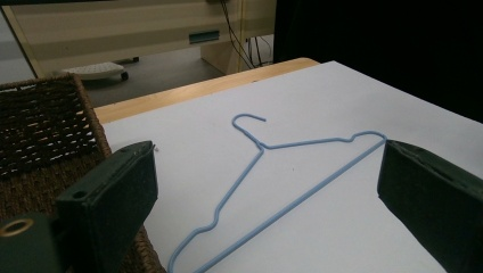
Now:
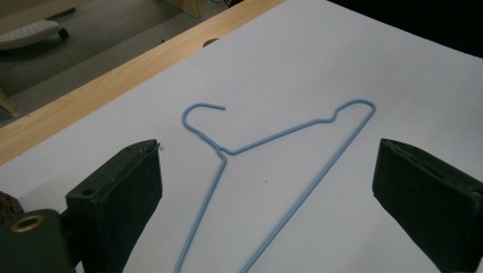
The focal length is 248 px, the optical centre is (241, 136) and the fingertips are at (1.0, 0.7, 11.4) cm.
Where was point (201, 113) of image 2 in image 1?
[246, 120]
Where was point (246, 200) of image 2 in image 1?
[276, 179]
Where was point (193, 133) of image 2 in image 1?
[239, 131]
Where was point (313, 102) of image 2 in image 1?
[335, 128]
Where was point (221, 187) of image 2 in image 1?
[257, 167]
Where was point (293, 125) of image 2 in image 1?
[318, 139]
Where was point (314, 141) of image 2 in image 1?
[334, 152]
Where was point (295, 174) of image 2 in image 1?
[317, 169]
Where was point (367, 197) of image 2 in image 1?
[372, 198]
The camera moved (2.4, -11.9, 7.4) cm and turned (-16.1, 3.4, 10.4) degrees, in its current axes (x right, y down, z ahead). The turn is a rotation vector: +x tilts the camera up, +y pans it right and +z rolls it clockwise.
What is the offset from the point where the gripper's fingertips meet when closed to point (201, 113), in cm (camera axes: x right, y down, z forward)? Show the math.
Match in image 1: (246, 120)
Lens distortion: small
Without the rotation = (246, 120) rotated by (16.1, -3.4, -10.4) degrees = (221, 48)
Disparity in y = 48 − 113 = -65 px
Pixels from centre = 48 − 136 = -88 px
Depth = (focal length × move down − pixels from centre × move ahead) ÷ disparity = (248 × (-11.9) − (-88) × 7.4) ÷ (-65) = (-2951.2 − (-651.2)) ÷ (-65) = -2300 ÷ (-65) = 35.4 cm
Right of the camera = (x − centre x) × depth ÷ focal length = (201 − 241) × 35.4 ÷ 248 = -5.7 cm
Down from the camera = (y − centre y) × depth ÷ focal length = (113 − 136) × 35.4 ÷ 248 = -3.3 cm
Offset = (right, down, depth) − fingertips = (-5.7, -3.3, 35.4) − (1.0, 0.7, 11.4) = (-6.7, -4.0, 24.0) cm
Is that point where the fingertips would close? no
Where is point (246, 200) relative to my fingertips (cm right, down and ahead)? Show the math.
Match in image 1: (276, 179)
Lens distortion: small
Without the rotation = (276, 179) rotated by (16.1, -3.4, -10.4) degrees = (262, 103)
Disparity in y = 103 − 200 = -97 px
Pixels from centre = 103 − 136 = -33 px
Depth = (focal length × move down − pixels from centre × move ahead) ÷ disparity = (248 × (-11.9) − (-33) × 7.4) ÷ (-97) = (-2951.2 − (-244.2)) ÷ (-97) = -2707 ÷ (-97) = 27.9 cm
Right of the camera = (x − centre x) × depth ÷ focal length = (246 − 241) × 27.9 ÷ 248 = 0.6 cm
Down from the camera = (y − centre y) × depth ÷ focal length = (200 − 136) × 27.9 ÷ 248 = 7.2 cm
Offset = (right, down, depth) − fingertips = (0.6, 7.2, 27.9) − (1.0, 0.7, 11.4) = (-0.4, 6.5, 16.5) cm
Is that point where the fingertips would close? no
